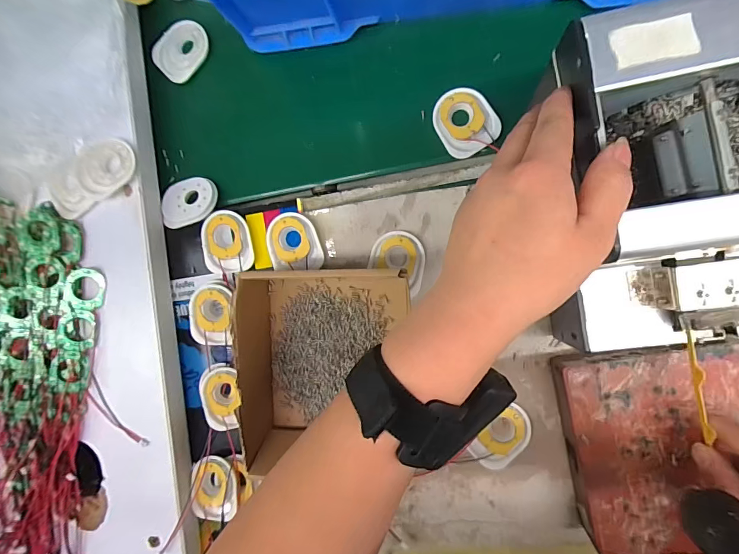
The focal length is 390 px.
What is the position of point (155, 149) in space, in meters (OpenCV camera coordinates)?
(-0.206, -0.123, 0.377)

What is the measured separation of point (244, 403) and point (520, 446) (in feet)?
0.761

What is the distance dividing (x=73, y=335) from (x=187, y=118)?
0.770ft

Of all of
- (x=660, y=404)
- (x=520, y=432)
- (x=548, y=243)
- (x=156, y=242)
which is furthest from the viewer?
(x=156, y=242)

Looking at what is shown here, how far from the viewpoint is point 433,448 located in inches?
7.41

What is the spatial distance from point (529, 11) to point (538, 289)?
0.296 metres

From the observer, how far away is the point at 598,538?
11.32 inches

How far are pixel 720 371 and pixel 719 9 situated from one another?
229 mm

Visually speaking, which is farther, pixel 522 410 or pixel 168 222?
pixel 168 222

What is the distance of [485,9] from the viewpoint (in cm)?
34.2

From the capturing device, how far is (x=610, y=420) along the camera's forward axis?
285 mm

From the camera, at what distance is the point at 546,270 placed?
0.167 m

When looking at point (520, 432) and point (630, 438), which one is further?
point (520, 432)

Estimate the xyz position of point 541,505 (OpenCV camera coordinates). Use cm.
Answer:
(14.7, 19.6, 33.4)

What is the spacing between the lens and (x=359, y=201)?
34.7cm

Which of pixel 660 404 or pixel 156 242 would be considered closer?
pixel 660 404

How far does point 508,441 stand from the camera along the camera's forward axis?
1.076 ft

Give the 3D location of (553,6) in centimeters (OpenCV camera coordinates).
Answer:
(15.6, -23.0, 33.2)

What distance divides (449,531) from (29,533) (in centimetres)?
39.8

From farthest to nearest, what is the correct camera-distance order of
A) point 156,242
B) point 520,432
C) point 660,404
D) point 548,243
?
1. point 156,242
2. point 520,432
3. point 660,404
4. point 548,243

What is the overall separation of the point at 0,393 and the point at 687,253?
0.569 meters

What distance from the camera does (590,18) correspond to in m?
0.190

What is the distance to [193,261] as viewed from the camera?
1.238ft
